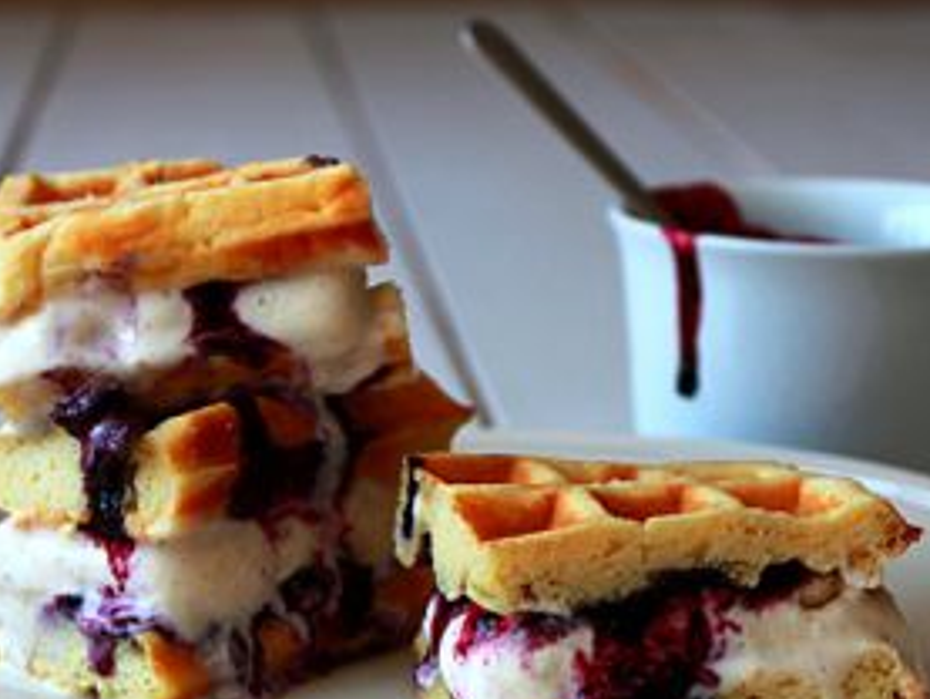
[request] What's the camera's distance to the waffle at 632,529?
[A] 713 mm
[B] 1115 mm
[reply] A
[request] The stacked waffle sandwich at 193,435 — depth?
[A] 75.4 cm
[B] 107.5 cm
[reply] A
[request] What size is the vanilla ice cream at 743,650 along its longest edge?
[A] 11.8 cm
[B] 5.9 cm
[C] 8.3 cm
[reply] C
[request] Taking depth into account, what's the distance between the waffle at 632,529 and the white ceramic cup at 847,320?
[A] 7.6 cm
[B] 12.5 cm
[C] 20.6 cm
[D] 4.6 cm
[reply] C
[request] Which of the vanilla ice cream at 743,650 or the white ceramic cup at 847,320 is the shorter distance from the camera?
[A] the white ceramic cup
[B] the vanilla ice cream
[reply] B
